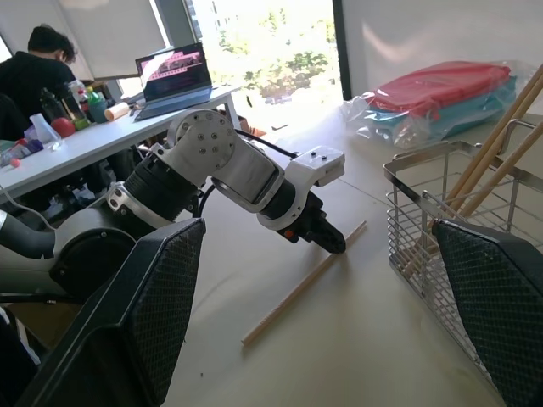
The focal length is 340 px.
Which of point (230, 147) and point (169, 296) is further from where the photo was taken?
point (230, 147)

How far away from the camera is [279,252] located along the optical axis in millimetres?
449

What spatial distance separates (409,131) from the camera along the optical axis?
57.4 centimetres

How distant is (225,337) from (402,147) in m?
0.425

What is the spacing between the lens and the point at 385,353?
300 millimetres

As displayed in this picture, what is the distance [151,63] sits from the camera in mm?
1336

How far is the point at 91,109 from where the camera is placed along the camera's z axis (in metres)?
1.358

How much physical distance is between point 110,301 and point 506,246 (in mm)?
80

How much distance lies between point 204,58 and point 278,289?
1.170 meters

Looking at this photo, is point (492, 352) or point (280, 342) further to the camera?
point (280, 342)

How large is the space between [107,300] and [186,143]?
9.34 inches

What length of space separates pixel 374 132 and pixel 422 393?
0.501 m

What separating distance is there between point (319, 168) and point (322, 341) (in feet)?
0.574

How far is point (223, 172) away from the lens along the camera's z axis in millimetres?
311

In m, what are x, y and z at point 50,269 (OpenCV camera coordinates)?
(-0.165, 0.050, 0.250)

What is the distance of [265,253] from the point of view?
45.1 centimetres

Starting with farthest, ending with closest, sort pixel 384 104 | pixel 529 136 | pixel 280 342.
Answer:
pixel 384 104, pixel 280 342, pixel 529 136

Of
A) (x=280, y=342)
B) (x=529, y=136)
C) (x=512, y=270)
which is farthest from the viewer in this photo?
(x=280, y=342)

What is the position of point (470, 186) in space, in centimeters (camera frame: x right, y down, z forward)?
(17.5, -1.4, 29.4)

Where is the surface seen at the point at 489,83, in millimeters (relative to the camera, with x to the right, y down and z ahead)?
(404, -219, 616)

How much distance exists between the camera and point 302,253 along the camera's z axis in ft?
1.430

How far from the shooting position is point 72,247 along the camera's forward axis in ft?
0.820

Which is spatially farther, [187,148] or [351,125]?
[351,125]
